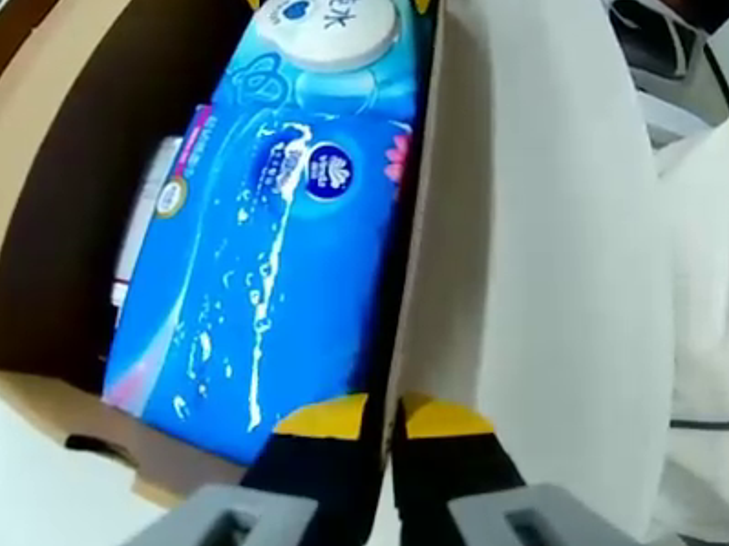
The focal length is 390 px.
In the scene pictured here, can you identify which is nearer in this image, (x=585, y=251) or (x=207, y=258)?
(x=207, y=258)

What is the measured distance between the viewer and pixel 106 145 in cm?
14.9

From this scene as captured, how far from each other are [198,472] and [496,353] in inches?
5.16

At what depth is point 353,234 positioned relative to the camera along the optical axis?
0.125 m

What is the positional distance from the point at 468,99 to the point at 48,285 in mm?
238

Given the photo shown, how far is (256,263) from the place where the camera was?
0.123m

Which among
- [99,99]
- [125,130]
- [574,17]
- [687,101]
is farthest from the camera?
[687,101]

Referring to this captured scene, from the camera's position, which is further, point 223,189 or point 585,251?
point 585,251

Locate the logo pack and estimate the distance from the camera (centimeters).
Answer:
(265,260), 12.3 centimeters

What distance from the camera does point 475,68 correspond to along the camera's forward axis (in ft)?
0.671

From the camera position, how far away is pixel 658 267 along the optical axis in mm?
166

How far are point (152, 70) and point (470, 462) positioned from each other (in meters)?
0.222

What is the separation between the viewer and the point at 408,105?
0.143 metres

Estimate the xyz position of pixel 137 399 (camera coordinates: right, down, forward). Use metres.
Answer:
(-0.082, 0.048, 0.118)

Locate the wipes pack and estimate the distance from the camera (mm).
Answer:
(344, 13), 145 mm

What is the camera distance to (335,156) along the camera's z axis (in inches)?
5.13

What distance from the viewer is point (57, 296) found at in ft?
0.436

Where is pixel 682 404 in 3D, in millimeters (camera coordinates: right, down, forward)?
(167, 77, 145)

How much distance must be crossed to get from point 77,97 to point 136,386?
0.415 feet
